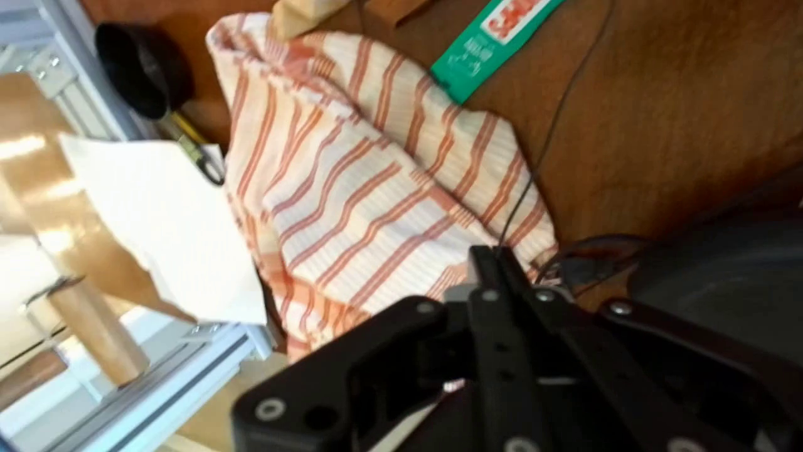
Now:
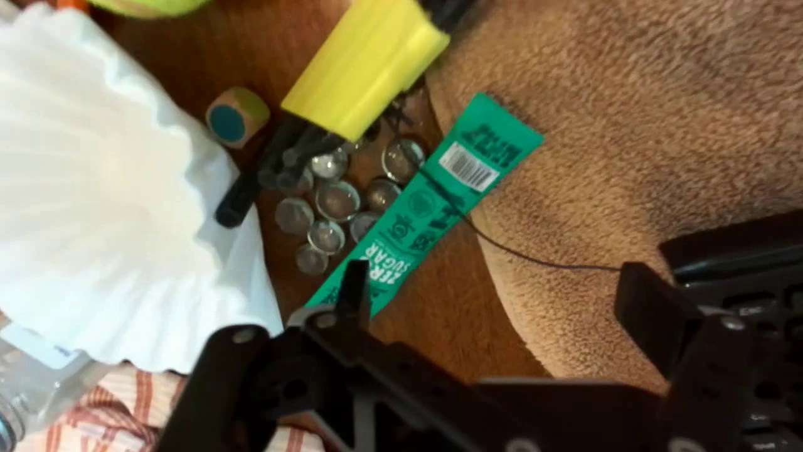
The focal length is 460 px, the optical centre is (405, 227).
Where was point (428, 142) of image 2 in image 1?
out of view
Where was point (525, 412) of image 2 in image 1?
on the gripper
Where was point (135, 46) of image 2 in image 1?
out of view
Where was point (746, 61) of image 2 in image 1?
out of view
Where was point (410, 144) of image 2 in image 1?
out of view
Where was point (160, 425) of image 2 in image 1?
[372, 101]
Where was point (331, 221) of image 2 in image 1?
out of view
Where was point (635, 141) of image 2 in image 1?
out of view
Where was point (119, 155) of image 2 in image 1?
out of view
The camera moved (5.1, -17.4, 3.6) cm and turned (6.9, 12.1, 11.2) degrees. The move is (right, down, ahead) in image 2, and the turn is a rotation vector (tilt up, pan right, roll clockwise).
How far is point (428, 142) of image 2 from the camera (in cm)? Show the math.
Same point in image 1: out of view, so can't triangulate
Estimated depth ≈ 19.6 cm
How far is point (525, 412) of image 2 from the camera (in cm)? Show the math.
Same point in image 1: it moves with the camera, so can't triangulate
Estimated depth ≈ 8.7 cm
